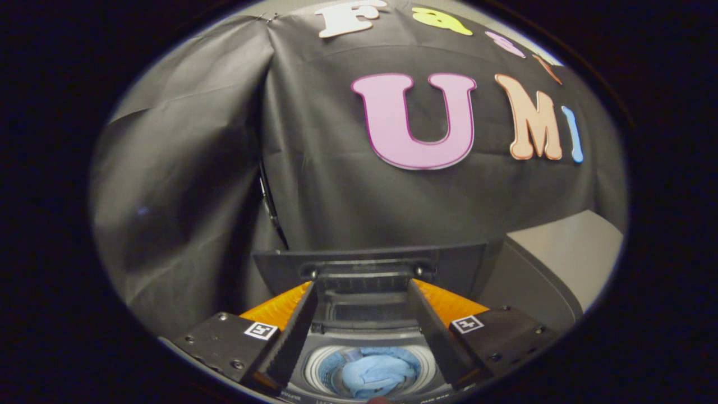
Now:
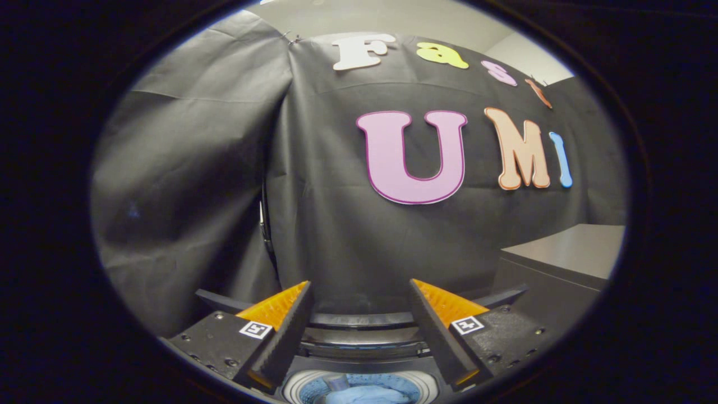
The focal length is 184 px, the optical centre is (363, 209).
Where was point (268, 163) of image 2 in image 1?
[262, 142]
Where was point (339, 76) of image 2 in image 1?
[327, 43]
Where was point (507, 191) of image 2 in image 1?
[519, 160]
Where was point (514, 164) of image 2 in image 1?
[527, 133]
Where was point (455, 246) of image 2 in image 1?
[462, 213]
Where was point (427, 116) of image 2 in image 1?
[431, 79]
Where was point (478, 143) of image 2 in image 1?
[488, 109]
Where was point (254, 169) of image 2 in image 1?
[249, 151]
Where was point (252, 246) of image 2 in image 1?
[259, 231]
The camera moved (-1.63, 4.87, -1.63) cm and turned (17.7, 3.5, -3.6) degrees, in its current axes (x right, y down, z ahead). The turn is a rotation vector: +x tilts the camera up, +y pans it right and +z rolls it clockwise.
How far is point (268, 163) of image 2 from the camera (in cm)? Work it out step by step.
Match in image 1: (262, 142)
Lens distortion: too large to triangulate
Estimated depth: about 40.2 cm
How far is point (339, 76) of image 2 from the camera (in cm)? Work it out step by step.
Match in image 1: (327, 43)
Lens distortion: too large to triangulate
Estimated depth: about 42.9 cm
